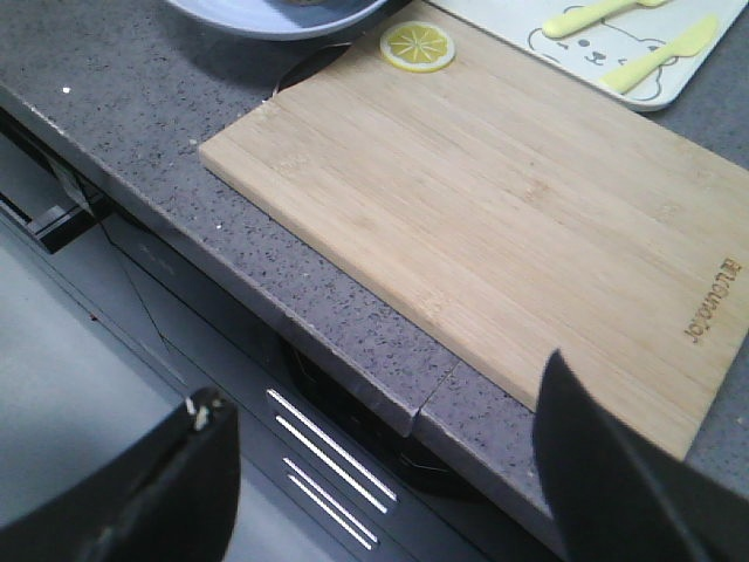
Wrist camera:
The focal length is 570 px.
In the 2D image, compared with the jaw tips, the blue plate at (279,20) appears higher.
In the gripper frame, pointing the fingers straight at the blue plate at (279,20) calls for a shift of 8 cm left and 9 cm up.
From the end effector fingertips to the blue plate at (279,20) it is 40 cm.
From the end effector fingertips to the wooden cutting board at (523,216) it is 27 cm.
